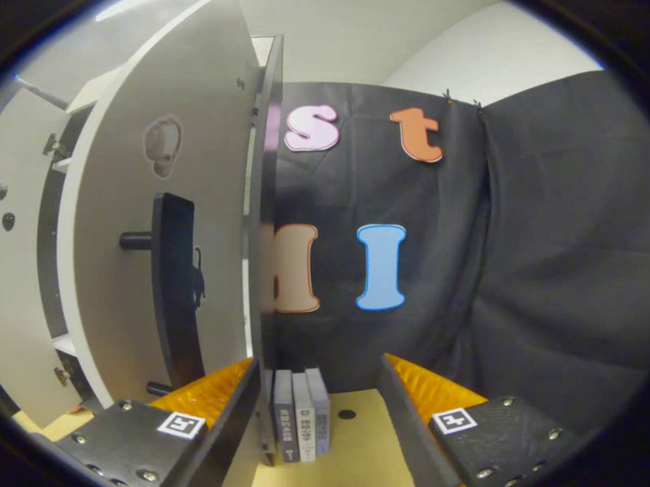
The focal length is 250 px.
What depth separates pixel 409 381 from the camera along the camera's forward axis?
0.333 ft

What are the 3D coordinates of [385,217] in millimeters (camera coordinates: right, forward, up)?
(201, 806, 97)

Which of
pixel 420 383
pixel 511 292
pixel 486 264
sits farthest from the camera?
pixel 486 264

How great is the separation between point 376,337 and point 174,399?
32.28 inches

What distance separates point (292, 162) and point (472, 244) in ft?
2.408

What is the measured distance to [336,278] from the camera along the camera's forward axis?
0.788 m

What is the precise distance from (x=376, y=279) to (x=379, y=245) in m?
0.130

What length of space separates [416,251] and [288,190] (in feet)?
1.597

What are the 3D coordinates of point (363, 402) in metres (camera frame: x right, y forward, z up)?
(0.144, 0.699, -0.632)

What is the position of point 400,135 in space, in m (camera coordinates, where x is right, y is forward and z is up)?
(0.281, 0.821, 0.457)

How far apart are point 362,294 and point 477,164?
0.730 m

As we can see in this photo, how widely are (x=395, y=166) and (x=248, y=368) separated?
0.846m

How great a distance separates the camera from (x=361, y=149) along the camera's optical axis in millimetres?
814

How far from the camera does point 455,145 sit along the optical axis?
820mm

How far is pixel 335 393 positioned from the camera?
773mm

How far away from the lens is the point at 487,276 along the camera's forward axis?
2.642ft

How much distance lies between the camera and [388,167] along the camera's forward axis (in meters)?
0.814

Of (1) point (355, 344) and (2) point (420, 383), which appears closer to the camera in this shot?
(2) point (420, 383)

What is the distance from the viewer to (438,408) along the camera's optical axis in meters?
0.072

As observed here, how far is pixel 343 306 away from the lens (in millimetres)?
787

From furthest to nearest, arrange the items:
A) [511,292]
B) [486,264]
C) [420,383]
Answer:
[486,264]
[511,292]
[420,383]

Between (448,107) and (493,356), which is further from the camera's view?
(448,107)
